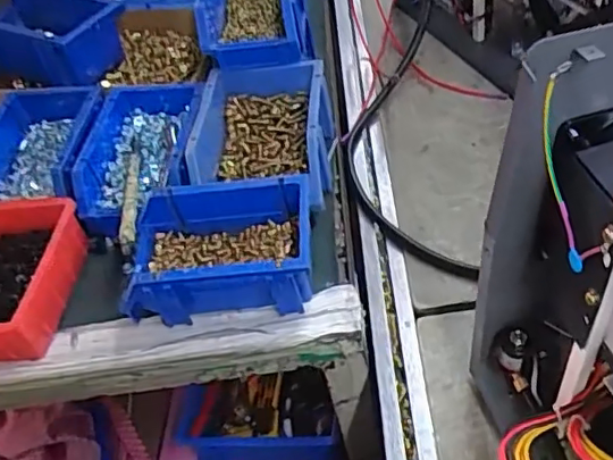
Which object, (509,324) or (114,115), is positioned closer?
(509,324)

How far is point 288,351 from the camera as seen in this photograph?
0.555m

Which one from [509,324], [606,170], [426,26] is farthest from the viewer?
[426,26]

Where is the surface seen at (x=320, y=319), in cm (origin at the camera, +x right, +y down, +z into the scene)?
(1.4, 7.7, 55.9)

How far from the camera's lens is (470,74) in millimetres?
810

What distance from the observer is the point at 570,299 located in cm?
45.7

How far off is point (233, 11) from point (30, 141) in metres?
0.264

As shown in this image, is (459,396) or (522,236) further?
(459,396)

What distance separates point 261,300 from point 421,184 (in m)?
0.228

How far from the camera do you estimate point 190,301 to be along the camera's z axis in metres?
0.583

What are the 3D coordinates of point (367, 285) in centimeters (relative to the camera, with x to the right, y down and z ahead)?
(6.0, 5.4, 61.7)

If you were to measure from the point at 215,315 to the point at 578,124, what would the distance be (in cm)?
36.1

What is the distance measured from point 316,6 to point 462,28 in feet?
0.967

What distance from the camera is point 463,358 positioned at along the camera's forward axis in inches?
21.14

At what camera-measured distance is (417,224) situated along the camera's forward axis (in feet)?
2.152

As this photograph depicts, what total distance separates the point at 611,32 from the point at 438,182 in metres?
0.387

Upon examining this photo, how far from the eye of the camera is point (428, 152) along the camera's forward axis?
2.384 ft

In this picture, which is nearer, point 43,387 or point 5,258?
point 43,387

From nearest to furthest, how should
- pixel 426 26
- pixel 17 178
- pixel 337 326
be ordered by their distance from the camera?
pixel 337 326, pixel 17 178, pixel 426 26

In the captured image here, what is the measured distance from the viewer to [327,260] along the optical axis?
0.599 m

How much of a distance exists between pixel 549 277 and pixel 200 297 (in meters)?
0.300

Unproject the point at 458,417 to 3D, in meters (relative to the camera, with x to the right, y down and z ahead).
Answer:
(0.123, 0.151, 0.505)

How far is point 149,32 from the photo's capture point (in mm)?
844
